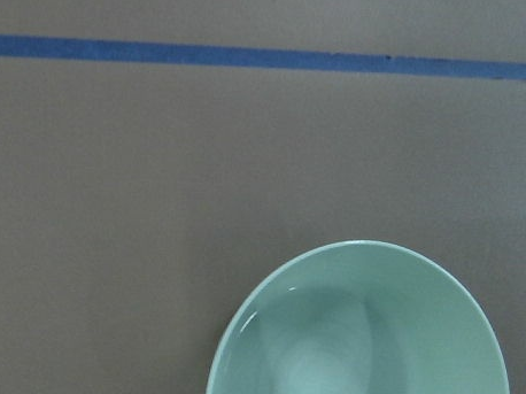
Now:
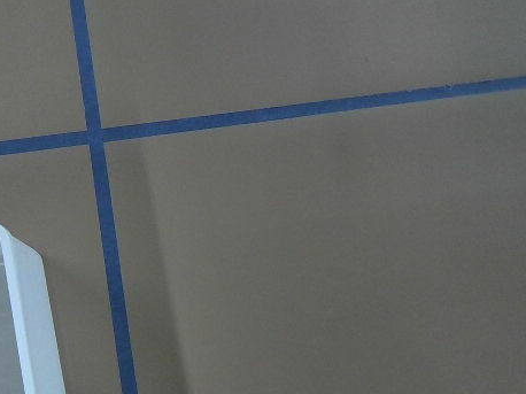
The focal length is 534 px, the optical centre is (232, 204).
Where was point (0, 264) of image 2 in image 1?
out of view
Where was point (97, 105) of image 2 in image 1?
out of view
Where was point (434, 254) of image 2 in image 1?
[339, 307]
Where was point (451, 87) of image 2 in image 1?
[390, 60]
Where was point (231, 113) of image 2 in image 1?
[36, 37]
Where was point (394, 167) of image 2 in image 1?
[293, 163]
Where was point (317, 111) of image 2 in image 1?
[182, 60]
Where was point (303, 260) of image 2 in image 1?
[124, 296]
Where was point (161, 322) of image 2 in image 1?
out of view
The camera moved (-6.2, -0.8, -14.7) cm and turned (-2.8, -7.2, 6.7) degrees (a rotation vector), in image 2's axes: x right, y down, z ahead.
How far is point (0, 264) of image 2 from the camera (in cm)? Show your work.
In image 1: out of view, so can't triangulate
Estimated depth ≈ 34.6 cm
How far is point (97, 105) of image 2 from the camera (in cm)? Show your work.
In image 1: out of view, so can't triangulate
Estimated depth ≈ 36.9 cm
